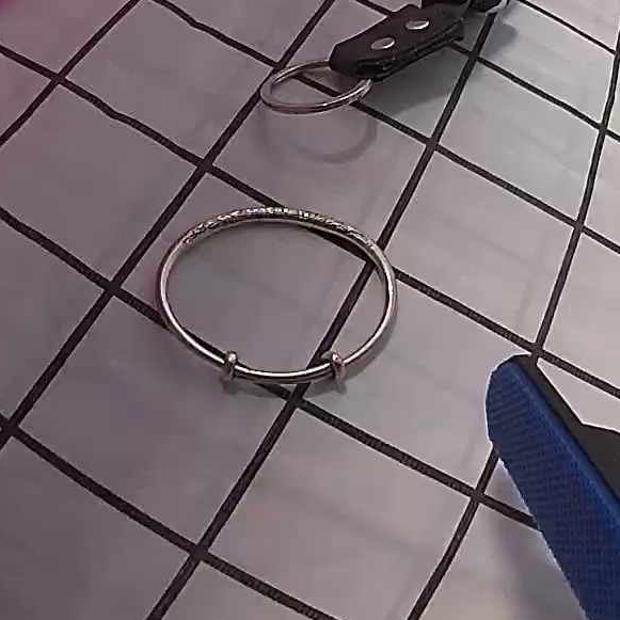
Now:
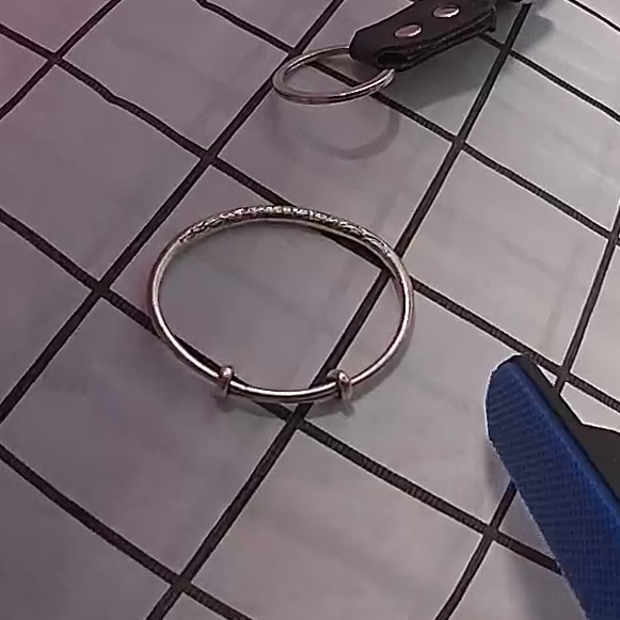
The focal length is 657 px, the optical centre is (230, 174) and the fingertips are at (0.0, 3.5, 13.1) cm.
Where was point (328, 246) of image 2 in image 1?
[317, 242]
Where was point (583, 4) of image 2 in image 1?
[546, 11]
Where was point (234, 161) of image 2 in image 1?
[228, 168]
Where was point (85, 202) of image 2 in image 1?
[93, 210]
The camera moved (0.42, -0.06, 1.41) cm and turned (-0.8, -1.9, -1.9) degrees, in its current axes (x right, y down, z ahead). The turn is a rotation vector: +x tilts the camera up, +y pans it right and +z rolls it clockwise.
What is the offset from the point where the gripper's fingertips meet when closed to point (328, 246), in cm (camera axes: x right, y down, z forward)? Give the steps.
Same point in image 1: (317, 242)
Lens distortion: too large to triangulate
Depth: about 14.0 cm
Right of the camera = (x - centre x) * depth / focal length = (328 - 230) * 14.0 / 657 = 2.1 cm
Down from the camera = (y - centre y) * depth / focal length = (246 - 174) * 14.0 / 657 = 1.5 cm
Offset = (right, down, depth) - fingertips = (2.1, 1.5, 14.0) - (0.0, 3.5, 13.1) = (2.1, -2.0, 0.9) cm
Would the fingertips close on that exact spot? maybe
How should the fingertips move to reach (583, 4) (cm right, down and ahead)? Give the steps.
Same point in image 1: (546, 11)
Lens distortion: too large to triangulate
Depth: about 18.6 cm
Right of the camera: about 11.4 cm
Down from the camera: about -5.5 cm
Offset = (right, down, depth) - fingertips = (11.4, -5.5, 18.6) - (0.0, 3.5, 13.1) = (11.4, -9.0, 5.5) cm
Would the fingertips close on that exact spot? no
